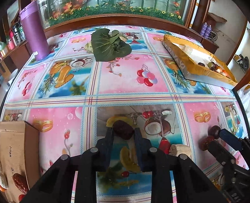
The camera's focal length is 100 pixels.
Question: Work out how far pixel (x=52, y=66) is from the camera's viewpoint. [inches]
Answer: 8.0

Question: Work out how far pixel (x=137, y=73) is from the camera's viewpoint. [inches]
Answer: 7.6

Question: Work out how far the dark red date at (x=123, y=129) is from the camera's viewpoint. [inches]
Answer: 4.8

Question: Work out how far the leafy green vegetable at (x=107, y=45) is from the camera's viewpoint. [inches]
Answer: 7.8

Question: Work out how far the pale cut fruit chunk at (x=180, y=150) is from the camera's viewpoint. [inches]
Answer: 3.9

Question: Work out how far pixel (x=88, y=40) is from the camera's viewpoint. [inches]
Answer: 10.9

